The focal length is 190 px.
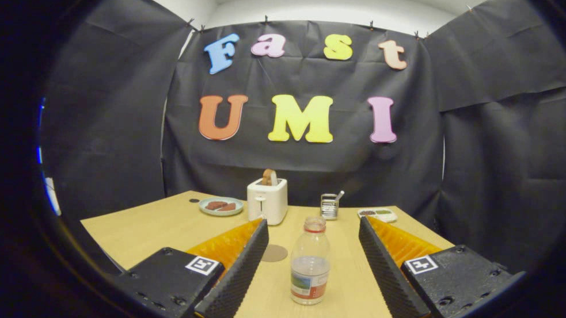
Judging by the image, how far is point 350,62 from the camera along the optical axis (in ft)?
3.180

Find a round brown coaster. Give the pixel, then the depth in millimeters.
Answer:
[275,253], 445 millimeters

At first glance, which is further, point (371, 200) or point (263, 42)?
point (263, 42)

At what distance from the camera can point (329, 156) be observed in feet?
3.105

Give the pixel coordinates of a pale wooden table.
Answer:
[135,235]

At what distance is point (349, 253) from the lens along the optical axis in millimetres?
414

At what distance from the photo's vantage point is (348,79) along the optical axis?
0.970 m

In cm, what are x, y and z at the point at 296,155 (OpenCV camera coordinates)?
(7.1, -2.0, 97.7)

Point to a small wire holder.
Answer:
(330,206)

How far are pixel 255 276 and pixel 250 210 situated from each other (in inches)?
12.08

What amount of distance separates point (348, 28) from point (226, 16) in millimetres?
1158

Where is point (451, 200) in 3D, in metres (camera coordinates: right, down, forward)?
(0.912, 0.294, 0.717)

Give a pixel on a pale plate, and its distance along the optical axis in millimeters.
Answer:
(221, 206), 754 millimeters

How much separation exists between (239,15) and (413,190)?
6.823ft

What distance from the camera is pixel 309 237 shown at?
0.248 metres

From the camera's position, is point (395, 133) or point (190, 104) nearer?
point (395, 133)

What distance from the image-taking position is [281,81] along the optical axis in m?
1.033

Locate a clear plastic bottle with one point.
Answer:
[310,261]

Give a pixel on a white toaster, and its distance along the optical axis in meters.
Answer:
[267, 200], 0.627 meters

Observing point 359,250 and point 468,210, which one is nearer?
point 359,250

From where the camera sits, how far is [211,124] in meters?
1.086

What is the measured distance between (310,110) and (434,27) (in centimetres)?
162.0

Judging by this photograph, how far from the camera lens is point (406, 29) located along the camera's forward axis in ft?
2.991
